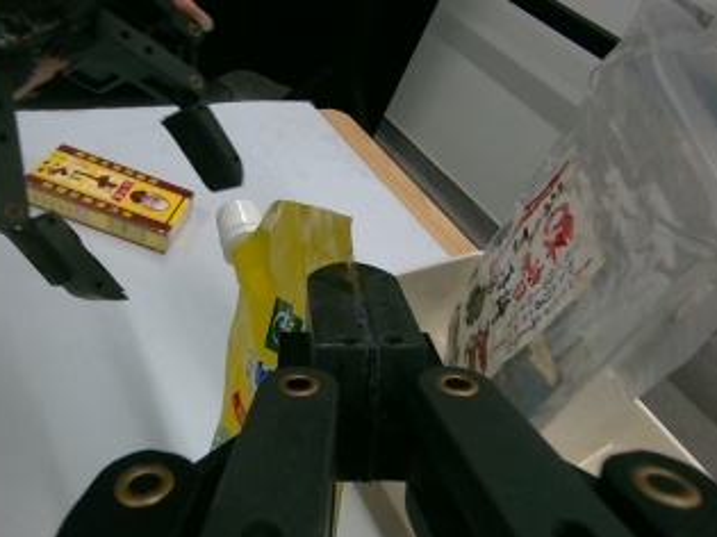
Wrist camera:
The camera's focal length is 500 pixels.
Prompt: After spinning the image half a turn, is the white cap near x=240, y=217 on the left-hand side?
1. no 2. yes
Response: 1. no

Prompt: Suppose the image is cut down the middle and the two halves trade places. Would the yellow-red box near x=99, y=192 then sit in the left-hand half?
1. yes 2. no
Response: 2. no

